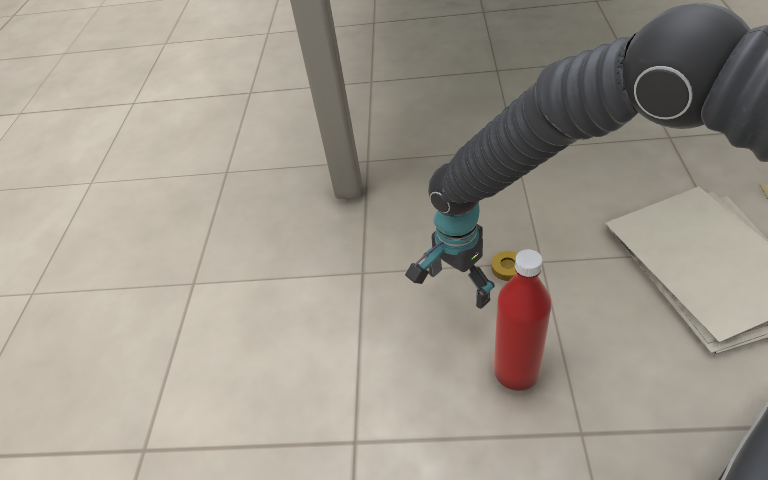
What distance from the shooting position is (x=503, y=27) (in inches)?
67.90

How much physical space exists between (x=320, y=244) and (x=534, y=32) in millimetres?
963

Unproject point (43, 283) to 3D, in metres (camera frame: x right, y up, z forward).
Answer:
(-0.703, -0.090, 1.206)

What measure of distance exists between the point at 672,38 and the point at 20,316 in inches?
47.57

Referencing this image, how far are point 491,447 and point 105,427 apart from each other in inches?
24.68

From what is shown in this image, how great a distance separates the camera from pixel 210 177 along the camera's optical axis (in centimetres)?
138.7

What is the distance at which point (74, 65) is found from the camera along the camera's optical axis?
72.92 inches

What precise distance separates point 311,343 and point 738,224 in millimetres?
821

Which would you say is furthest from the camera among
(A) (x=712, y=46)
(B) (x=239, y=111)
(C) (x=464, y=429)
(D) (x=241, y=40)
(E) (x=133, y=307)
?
(D) (x=241, y=40)

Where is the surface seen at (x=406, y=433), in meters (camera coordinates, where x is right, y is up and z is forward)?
(0.035, -0.299, 0.901)

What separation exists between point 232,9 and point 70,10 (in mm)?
653

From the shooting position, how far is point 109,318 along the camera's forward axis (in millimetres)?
1123

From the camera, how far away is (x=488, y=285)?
952mm

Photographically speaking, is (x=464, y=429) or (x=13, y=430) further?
(x=13, y=430)

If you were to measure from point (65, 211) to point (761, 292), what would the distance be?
1.44 metres

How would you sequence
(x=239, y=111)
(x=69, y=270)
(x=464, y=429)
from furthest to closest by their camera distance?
(x=239, y=111), (x=69, y=270), (x=464, y=429)

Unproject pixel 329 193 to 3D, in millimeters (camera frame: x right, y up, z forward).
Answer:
(-122, 104, 1302)

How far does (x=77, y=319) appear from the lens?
44.48 inches

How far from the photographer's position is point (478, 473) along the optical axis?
2.782 feet

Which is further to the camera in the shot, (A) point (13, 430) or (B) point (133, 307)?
(B) point (133, 307)

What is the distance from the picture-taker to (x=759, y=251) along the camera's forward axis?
3.425 ft

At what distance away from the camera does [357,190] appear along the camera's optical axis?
125.9cm
